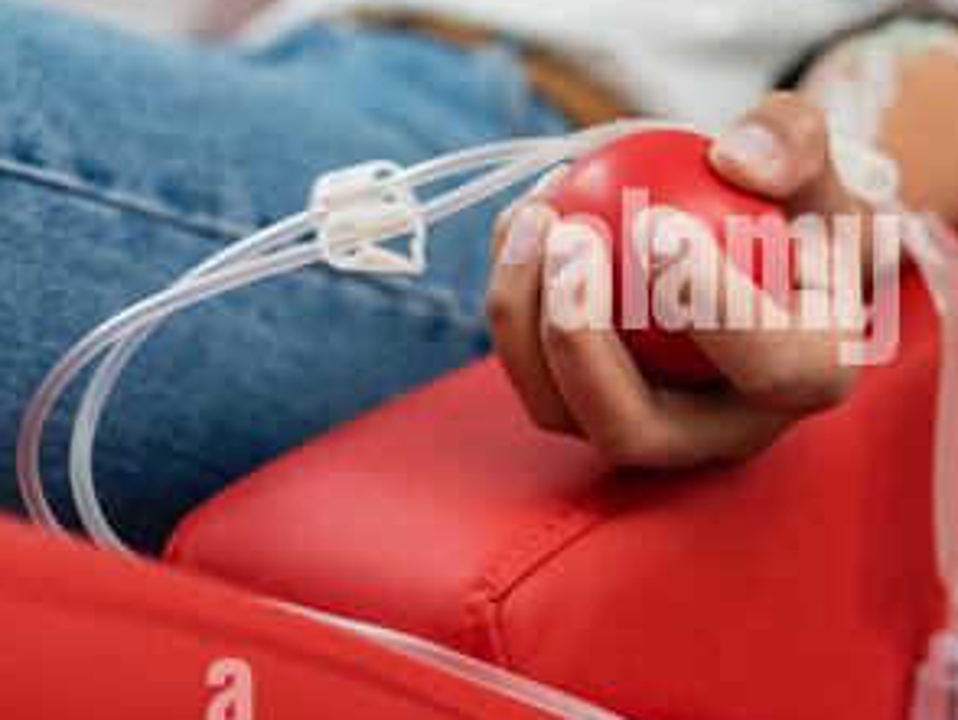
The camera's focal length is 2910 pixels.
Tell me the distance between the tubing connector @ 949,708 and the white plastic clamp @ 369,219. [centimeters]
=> 23.7
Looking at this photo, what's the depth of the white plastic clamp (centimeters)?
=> 74.4
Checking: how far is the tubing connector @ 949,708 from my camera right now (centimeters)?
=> 85.4
